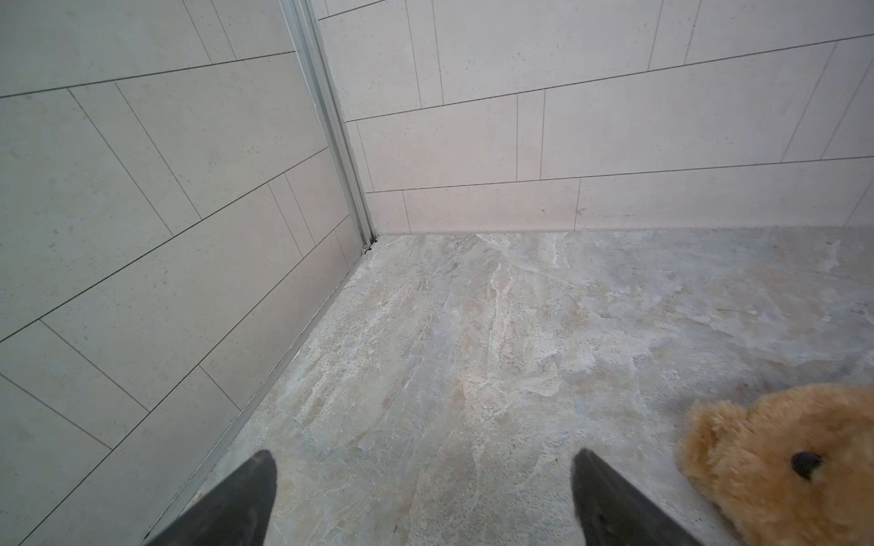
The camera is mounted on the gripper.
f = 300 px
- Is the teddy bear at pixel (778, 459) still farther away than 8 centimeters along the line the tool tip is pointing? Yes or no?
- no
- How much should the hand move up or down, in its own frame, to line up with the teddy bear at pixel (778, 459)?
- down 7.6 centimeters
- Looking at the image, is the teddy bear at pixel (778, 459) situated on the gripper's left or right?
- right
